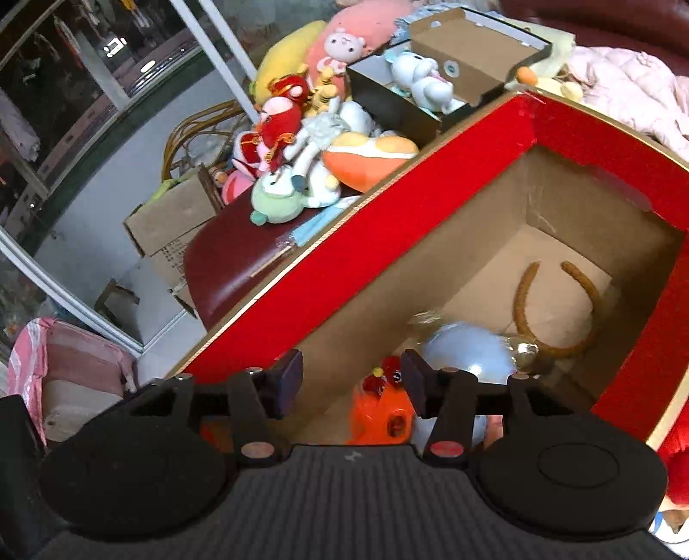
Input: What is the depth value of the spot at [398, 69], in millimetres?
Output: About 677 mm
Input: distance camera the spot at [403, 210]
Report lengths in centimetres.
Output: About 28.5 cm
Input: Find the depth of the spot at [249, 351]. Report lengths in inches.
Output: About 11.0 in
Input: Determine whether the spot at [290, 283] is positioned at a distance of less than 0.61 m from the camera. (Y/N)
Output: Y
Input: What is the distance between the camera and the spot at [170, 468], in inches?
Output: About 1.7 in
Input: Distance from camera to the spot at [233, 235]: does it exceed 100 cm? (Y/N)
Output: N
